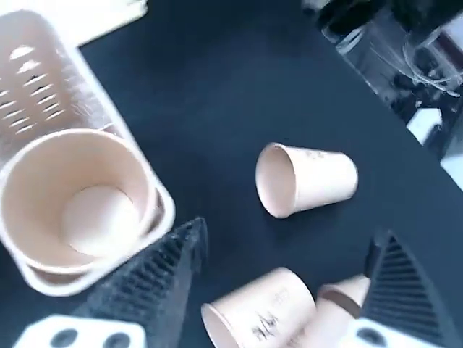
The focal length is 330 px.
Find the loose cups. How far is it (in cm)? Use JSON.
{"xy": [308, 180], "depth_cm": 32.2}
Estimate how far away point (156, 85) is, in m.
0.35
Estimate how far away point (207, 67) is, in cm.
37.6
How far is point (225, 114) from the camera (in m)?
0.37
